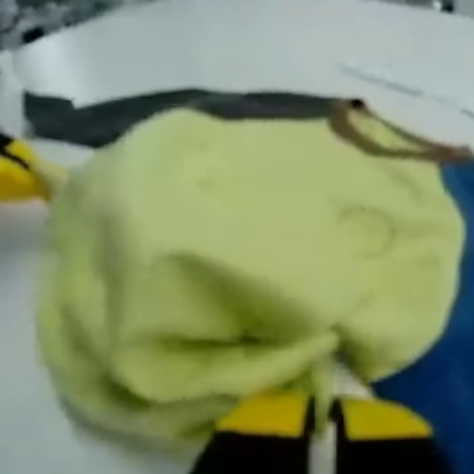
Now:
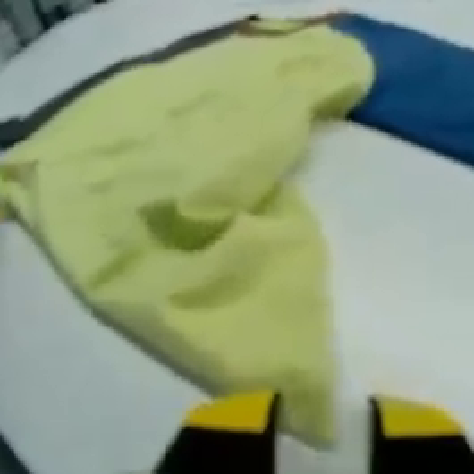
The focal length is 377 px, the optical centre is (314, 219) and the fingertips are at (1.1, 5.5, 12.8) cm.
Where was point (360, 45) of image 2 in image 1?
[461, 228]
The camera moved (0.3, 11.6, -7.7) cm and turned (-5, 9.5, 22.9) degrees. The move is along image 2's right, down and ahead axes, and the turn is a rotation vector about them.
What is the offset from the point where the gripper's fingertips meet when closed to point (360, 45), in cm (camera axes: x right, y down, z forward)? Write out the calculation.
Same point in image 1: (461, 228)
Lens distortion: too large to triangulate
Depth ≈ 29.4 cm
Right of the camera ≈ 3.9 cm
Down from the camera ≈ -14.8 cm
Offset = (right, down, depth) − fingertips = (3.9, -14.8, 29.4) − (1.1, 5.5, 12.8) = (2.8, -20.3, 16.6) cm
Would the fingertips close on that exact spot? no
